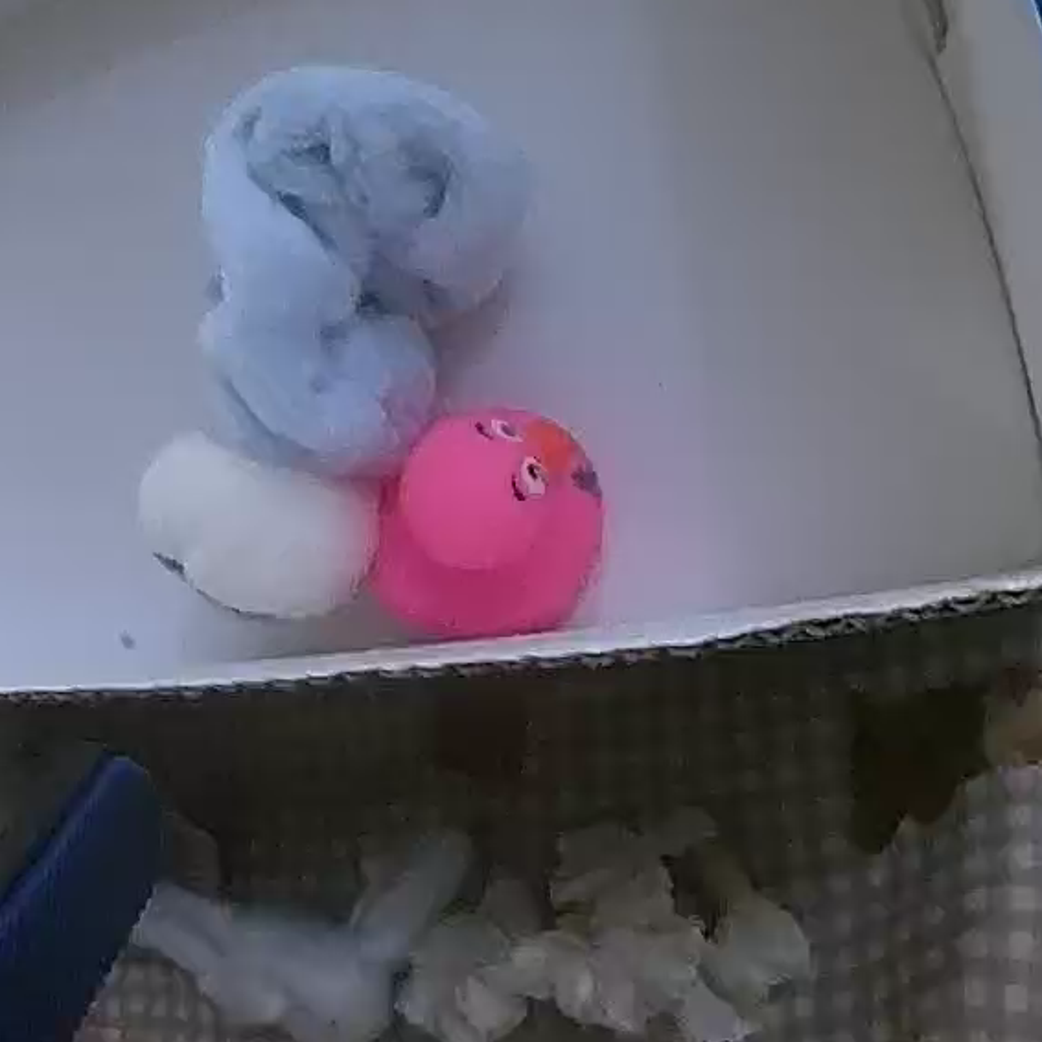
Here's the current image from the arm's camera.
Query: Scanning the picture left to right like English text, which would you reach first, the white ball seen at (x=251, y=525) or the pink rubber duck seen at (x=490, y=525)?
Result: The white ball
Query: Which way, right or left in the camera's view, would the pink rubber duck seen at (x=490, y=525) move if kicked on the side turned toward the white ball seen at (x=251, y=525)?
Result: Right
Query: Which way should the wrist camera pan, right or left, to bring the light blue fluffy toy seen at (x=352, y=249) to the middle of the image?
Result: Left
